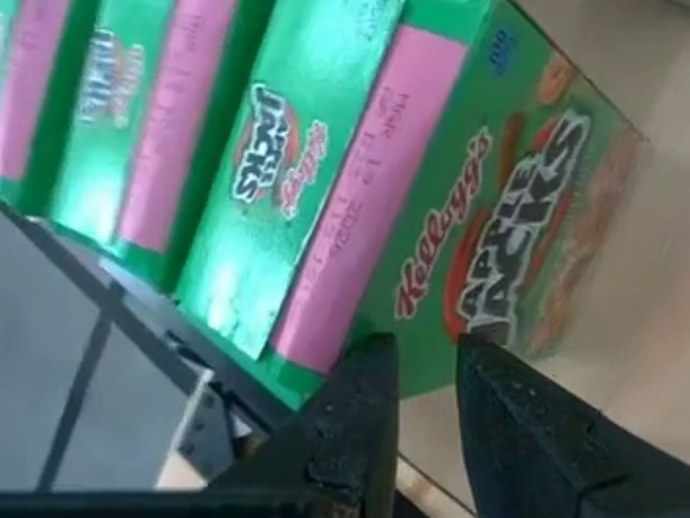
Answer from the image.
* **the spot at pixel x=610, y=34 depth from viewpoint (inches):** 7.6
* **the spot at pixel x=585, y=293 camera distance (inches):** 7.6
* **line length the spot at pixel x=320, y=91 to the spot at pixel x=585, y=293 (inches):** 5.0
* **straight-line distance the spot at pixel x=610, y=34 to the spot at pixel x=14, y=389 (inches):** 90.9
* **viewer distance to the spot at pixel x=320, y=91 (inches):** 4.0
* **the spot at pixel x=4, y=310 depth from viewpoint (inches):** 85.2
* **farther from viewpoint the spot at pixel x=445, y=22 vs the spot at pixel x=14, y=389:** spot at pixel x=14, y=389
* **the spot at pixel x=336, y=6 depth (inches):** 4.0
